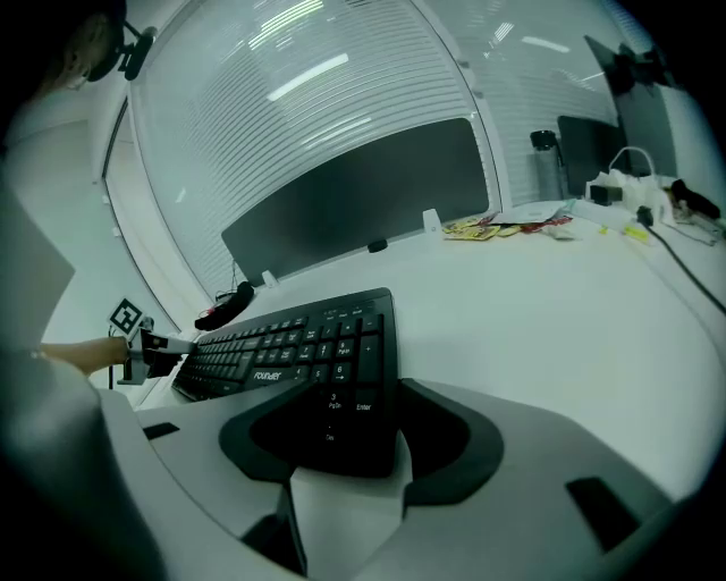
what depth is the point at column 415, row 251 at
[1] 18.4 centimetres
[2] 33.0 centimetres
2
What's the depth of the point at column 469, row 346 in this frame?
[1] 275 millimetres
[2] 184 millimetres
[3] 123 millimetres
3
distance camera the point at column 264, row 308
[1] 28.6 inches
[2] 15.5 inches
2
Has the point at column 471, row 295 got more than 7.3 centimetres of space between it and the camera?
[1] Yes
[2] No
1
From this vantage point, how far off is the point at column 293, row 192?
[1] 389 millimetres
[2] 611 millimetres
1
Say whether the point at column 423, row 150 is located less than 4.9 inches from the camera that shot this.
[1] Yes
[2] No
2
